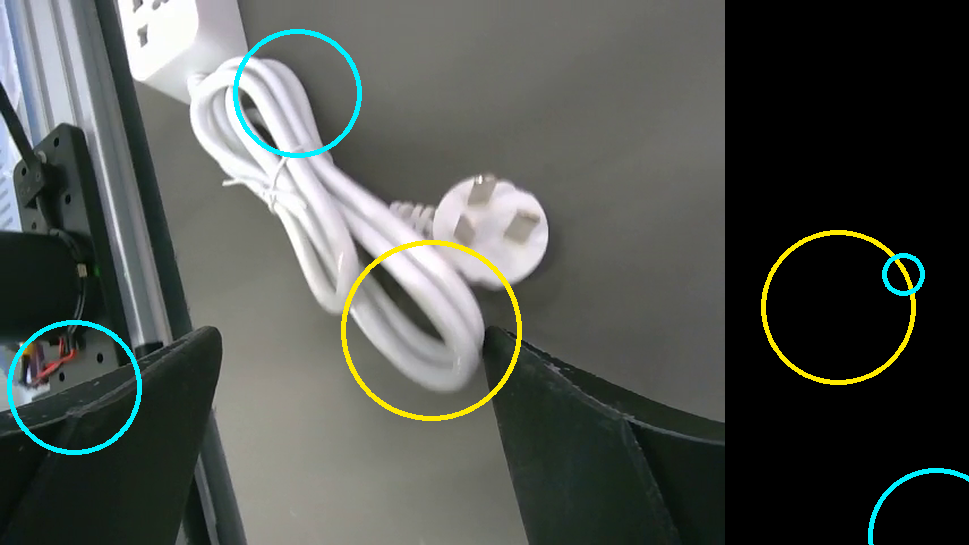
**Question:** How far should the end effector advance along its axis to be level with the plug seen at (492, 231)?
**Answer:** 0.018 m

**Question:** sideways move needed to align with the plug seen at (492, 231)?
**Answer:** 0.044 m right

